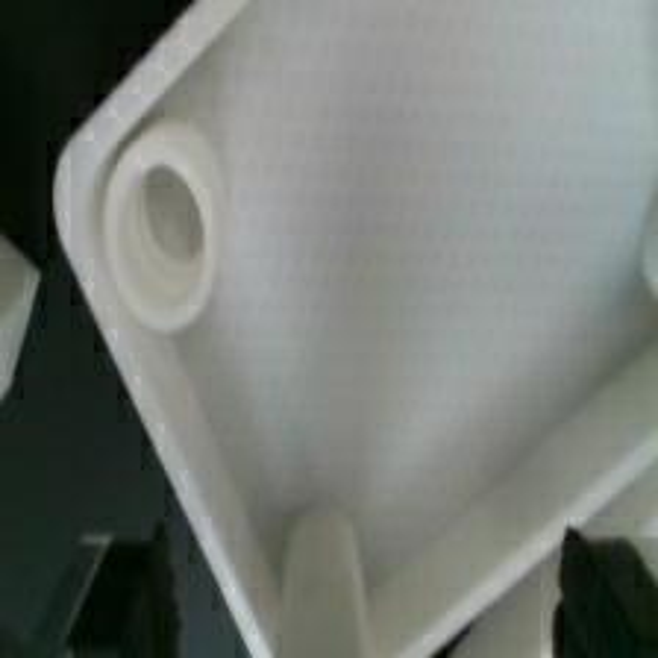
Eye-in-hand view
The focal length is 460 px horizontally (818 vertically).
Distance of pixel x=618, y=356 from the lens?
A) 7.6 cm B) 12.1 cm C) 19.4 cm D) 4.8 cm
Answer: C
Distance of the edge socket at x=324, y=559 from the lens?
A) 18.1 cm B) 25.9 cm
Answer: A
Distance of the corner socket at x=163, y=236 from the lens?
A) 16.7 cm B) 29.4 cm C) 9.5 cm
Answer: A
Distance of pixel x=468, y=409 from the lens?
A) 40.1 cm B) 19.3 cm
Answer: B
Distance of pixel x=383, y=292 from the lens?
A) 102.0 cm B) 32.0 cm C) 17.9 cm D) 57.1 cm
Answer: C
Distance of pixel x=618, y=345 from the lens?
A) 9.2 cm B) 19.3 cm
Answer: B
